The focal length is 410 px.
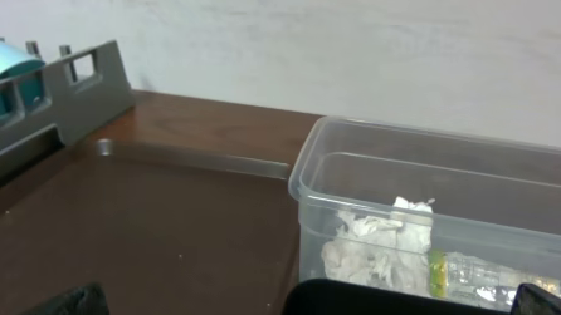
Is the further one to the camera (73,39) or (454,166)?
(73,39)

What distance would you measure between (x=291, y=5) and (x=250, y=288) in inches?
15.73

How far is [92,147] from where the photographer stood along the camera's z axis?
498 mm

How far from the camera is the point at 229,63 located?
0.629m

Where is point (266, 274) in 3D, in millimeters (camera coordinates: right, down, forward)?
(-11, 94, 327)

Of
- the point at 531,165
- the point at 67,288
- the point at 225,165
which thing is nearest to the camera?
the point at 67,288

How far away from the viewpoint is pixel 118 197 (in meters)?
0.418

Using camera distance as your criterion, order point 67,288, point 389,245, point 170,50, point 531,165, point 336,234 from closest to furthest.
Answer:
point 336,234, point 389,245, point 67,288, point 531,165, point 170,50

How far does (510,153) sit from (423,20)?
26.0cm

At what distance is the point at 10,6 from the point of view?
691 millimetres

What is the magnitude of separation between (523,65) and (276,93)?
34.3 centimetres

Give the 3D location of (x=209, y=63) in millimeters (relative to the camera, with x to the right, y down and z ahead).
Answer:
(-108, -144, 638)

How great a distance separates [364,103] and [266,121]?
0.146 meters

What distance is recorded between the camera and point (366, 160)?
36.0cm

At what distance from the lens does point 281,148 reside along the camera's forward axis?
52.4 cm

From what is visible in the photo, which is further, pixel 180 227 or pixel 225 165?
pixel 225 165

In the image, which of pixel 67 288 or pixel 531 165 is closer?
pixel 67 288

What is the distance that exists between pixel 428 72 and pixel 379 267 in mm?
355

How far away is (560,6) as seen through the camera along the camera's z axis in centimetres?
47.6

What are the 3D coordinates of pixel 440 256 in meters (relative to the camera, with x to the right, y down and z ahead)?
(0.120, 0.074, 0.295)

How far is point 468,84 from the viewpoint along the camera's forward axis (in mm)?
545

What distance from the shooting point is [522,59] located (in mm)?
512

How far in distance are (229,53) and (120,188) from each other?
0.926 ft
